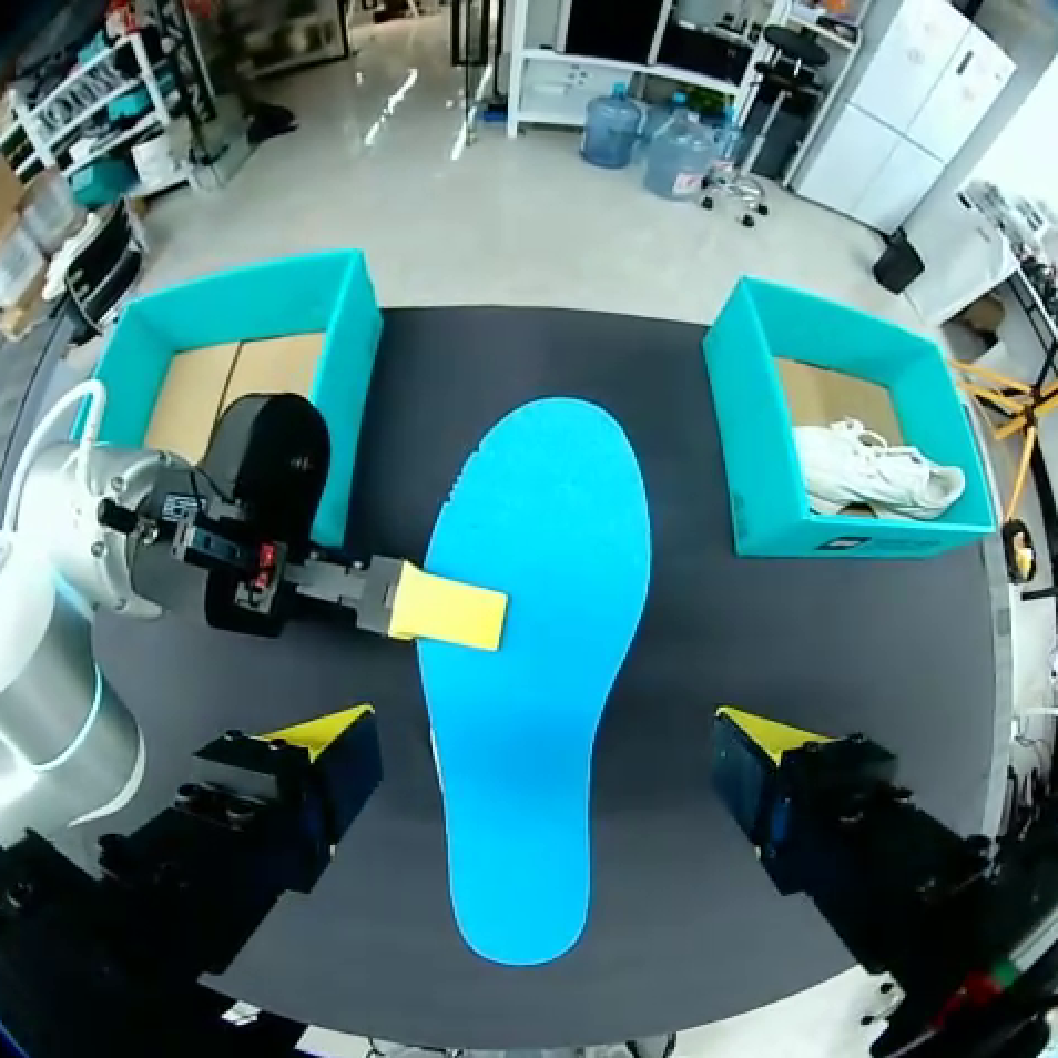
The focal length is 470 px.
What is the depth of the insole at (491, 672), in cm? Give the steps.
Real size: about 7.1 cm
Edges: (421, 659), (606, 693)
Size in the image = sqrt((606 - 421)^2 + (693 - 659)^2) = 188 px
Distance = focal length * real size / size in the image = 470 * 7.1 / 188 = 17.8 cm
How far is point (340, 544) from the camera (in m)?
0.456
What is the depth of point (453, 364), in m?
0.524
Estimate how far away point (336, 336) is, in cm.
37.7
